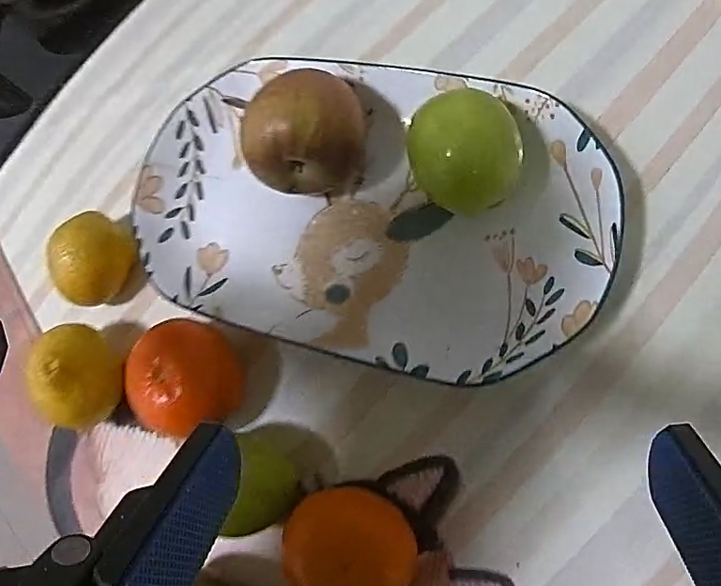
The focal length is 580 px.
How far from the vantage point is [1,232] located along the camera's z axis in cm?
41.8

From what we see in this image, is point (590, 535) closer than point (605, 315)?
Yes

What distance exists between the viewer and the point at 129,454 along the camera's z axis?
1.090 feet

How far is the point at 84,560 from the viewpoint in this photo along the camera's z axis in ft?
0.244

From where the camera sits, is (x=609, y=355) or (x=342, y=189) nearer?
(x=609, y=355)

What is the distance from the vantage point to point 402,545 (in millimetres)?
246

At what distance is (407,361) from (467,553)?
102 millimetres

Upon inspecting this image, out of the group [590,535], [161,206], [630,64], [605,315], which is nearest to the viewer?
[590,535]

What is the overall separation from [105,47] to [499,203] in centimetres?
36.3

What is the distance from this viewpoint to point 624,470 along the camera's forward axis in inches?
9.87

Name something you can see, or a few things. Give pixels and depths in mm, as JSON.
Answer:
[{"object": "green apple", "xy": [465, 150], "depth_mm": 253}, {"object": "oval patterned plate", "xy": [222, 218], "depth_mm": 340}, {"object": "brown-red apple", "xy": [303, 131], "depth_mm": 270}, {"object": "orange", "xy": [350, 550], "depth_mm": 240}]

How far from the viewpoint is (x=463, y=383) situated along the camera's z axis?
0.255 metres

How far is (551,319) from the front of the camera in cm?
26.0

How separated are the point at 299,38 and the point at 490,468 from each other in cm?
29.5

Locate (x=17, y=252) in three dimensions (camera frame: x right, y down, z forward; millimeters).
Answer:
(-276, -29, 405)

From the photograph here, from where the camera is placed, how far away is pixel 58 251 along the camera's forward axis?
1.051 ft

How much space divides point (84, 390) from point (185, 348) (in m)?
0.073

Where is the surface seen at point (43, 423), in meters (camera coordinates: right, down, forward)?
(-0.226, 0.092, 0.360)
